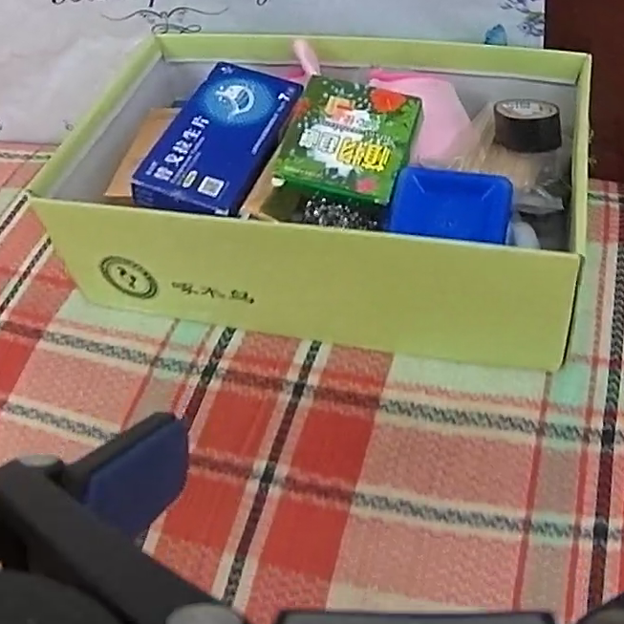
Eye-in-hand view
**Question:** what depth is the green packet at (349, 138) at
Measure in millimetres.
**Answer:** Looks like 344 millimetres.

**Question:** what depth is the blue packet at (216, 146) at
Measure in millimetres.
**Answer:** Looks like 360 millimetres.

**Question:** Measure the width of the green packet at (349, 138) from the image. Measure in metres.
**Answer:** Close to 0.062 metres.

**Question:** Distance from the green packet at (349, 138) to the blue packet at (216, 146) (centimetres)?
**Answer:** 7.4 centimetres

